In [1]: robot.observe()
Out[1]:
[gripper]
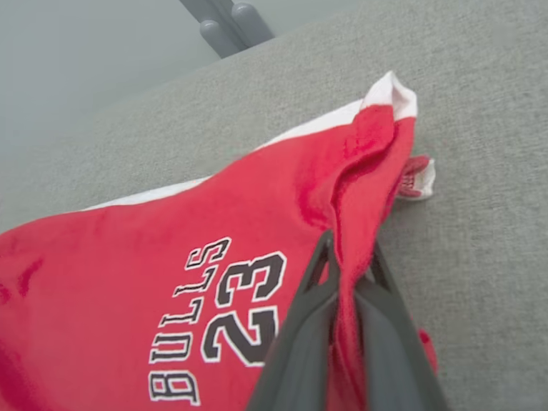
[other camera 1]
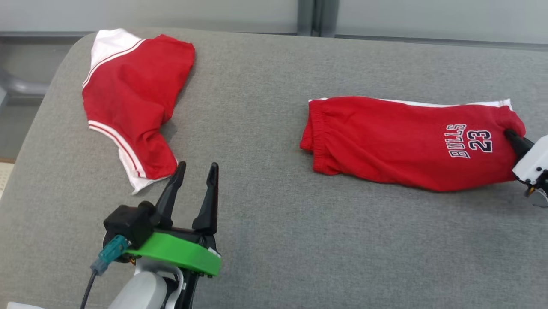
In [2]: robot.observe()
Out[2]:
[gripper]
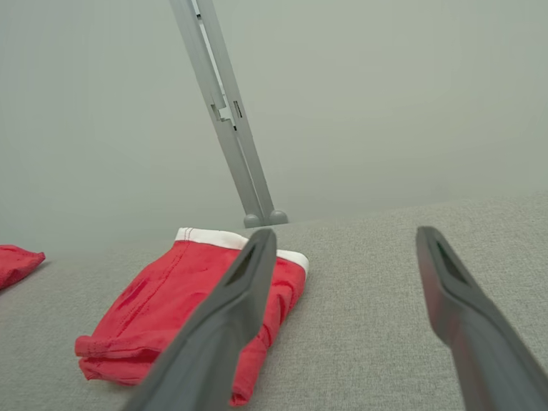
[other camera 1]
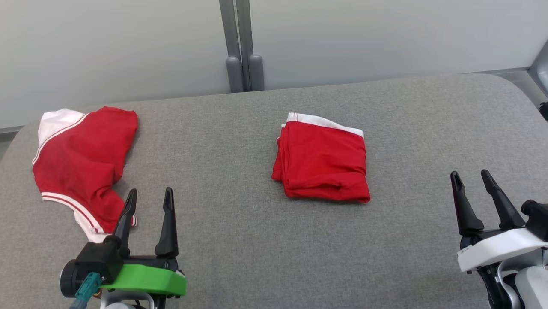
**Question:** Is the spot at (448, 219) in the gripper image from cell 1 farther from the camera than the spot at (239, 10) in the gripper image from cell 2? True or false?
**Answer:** false

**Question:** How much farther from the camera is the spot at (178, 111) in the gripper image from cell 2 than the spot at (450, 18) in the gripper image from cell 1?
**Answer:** 62.0 centimetres

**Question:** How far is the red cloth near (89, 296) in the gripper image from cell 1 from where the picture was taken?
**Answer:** about 20.3 centimetres

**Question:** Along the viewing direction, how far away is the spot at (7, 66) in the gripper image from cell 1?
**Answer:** about 73.9 centimetres

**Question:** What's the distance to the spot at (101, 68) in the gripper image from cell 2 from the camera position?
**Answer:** about 80.9 centimetres

